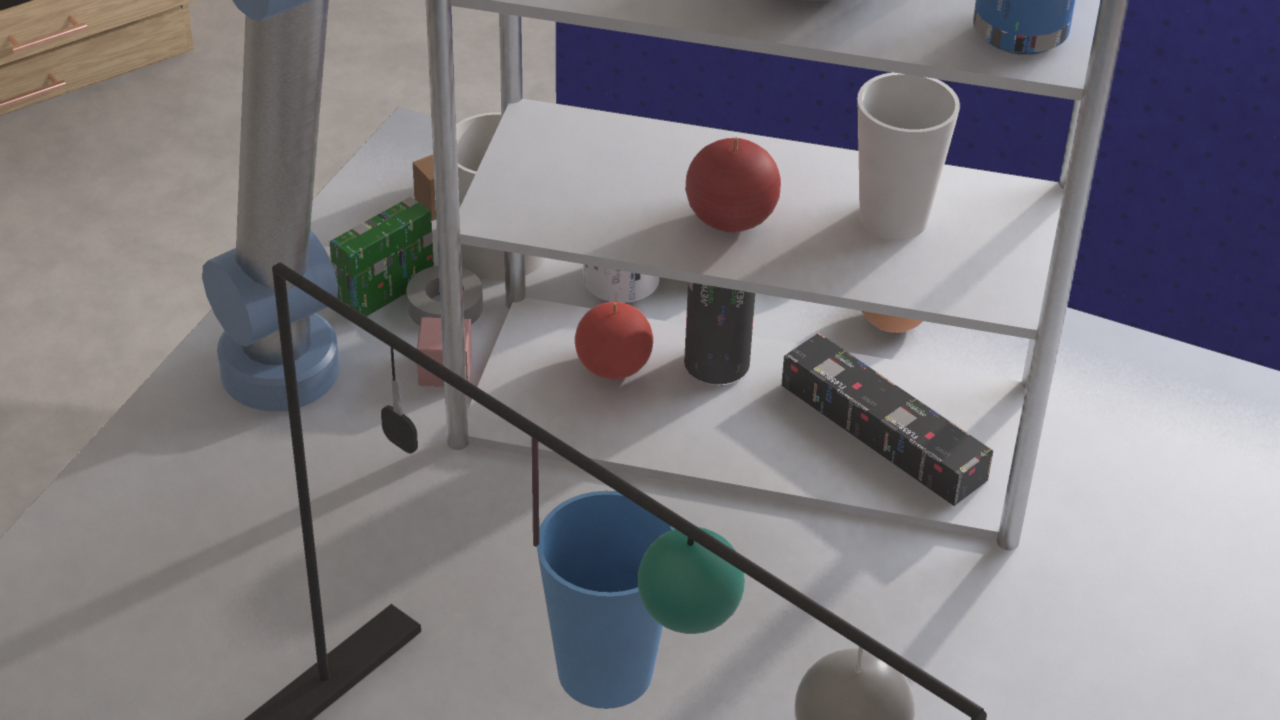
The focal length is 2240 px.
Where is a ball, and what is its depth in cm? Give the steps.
Position in the image: (688, 584)
Edge pixels: (642, 560), (730, 616)
Size in pixels = √((730 - 642)² + (616 - 560)²) = 104 px
Real size ≈ 5.4 cm
Distance from the camera = focal length · real size / size in pixels = 2240 · 5.4 / 104 = 116.3 cm
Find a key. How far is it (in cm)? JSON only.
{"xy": [399, 423], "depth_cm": 130.4}
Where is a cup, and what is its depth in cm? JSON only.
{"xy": [595, 623], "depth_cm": 126.3}
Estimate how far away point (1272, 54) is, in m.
2.056
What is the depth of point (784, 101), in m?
2.331
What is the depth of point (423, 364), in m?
1.246
